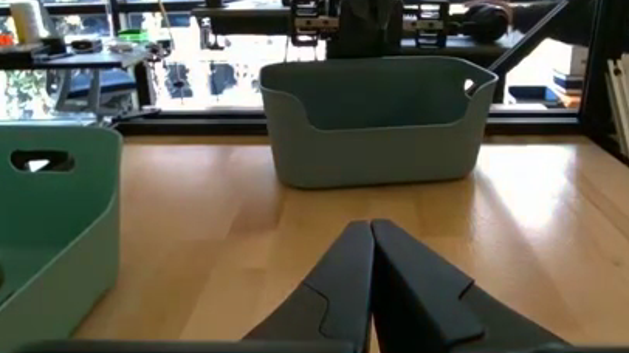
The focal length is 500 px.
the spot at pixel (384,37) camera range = 54.1 centimetres
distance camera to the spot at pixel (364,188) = 58.7 centimetres
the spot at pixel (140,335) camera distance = 36.5 centimetres
